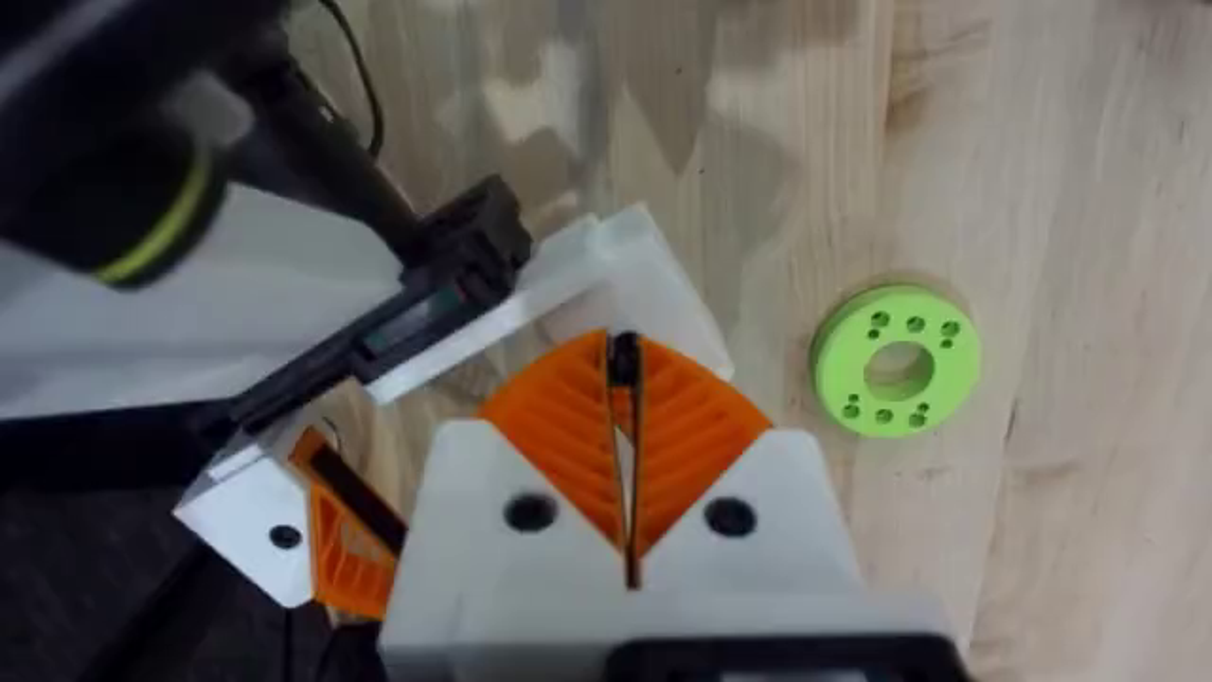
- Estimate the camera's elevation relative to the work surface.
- ~0.354 metres
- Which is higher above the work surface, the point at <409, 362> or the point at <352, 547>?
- the point at <409, 362>
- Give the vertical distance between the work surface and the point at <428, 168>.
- ~0.000 metres
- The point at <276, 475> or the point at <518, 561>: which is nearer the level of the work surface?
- the point at <276, 475>
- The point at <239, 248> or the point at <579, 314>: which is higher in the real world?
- the point at <239, 248>
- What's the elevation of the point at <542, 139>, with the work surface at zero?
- ~0.000 metres
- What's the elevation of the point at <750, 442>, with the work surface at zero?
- ~0.247 metres
